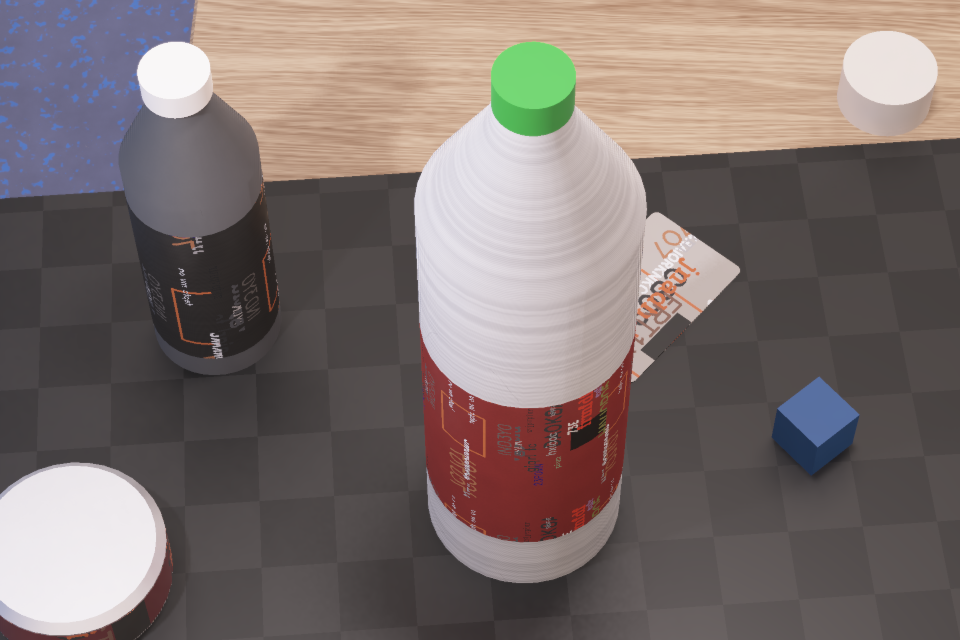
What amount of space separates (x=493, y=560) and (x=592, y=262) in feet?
0.743

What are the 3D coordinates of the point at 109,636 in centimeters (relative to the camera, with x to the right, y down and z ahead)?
(-16.1, 13.8, 105.9)

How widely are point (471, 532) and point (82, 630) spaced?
0.173 metres

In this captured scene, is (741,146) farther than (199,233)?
Yes

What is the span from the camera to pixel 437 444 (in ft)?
3.383

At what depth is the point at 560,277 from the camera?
89.5 centimetres

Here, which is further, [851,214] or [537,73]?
[851,214]

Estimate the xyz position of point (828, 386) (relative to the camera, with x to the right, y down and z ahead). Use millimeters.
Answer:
(160, 31, 1118)

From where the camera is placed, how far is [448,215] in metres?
0.899

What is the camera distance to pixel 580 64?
4.116 feet

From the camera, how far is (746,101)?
1241 millimetres

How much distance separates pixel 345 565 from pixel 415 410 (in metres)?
0.086

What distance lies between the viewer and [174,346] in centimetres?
114.2

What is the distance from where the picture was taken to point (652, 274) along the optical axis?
118.2cm

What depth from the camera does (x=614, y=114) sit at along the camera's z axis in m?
1.237

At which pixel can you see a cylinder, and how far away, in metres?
(887, 83), 1.214 metres

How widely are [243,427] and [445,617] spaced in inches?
5.37

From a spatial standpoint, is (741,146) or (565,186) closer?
(565,186)
